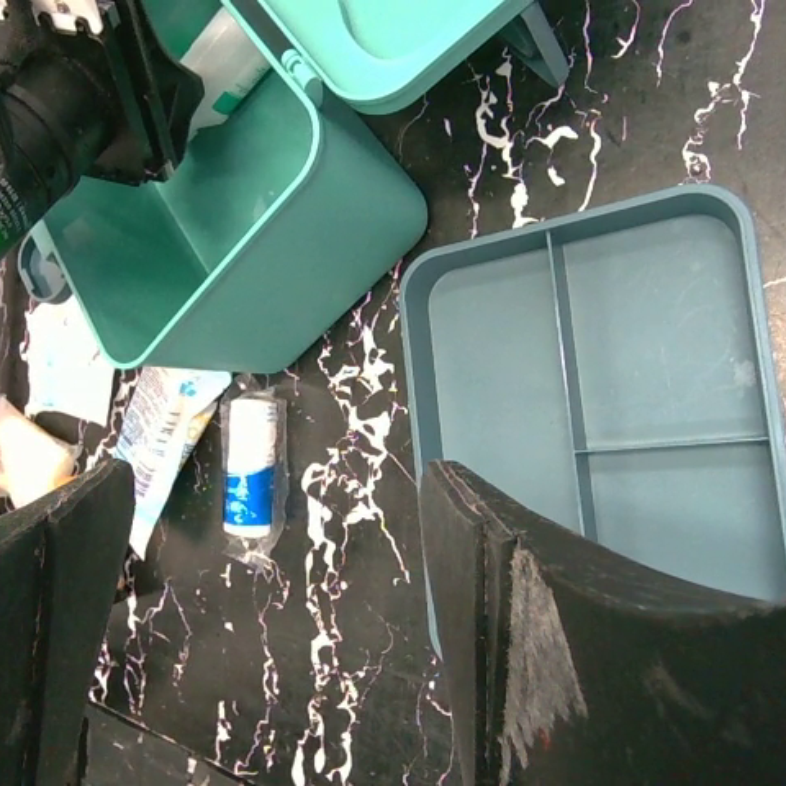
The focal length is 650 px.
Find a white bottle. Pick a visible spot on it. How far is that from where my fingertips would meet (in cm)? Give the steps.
Where the fingertips would meet: at (275, 471), depth ≈ 14.9 cm
White bottle: at (223, 56), depth ≈ 39.2 cm
Ahead = object depth - fingertip depth = 39.2 - 14.9 = 24.3 cm
Right of the fingertips ≈ -4.5 cm
Down from the fingertips ≈ -22.7 cm
Distance = sqrt(ahead^2 + right^2 + down^2) = sqrt(24.3^2 + (-4.5)^2 + (-22.7)^2) = 33.6 cm
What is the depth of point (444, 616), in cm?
12.6
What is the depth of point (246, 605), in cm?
42.4
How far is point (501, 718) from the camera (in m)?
0.09
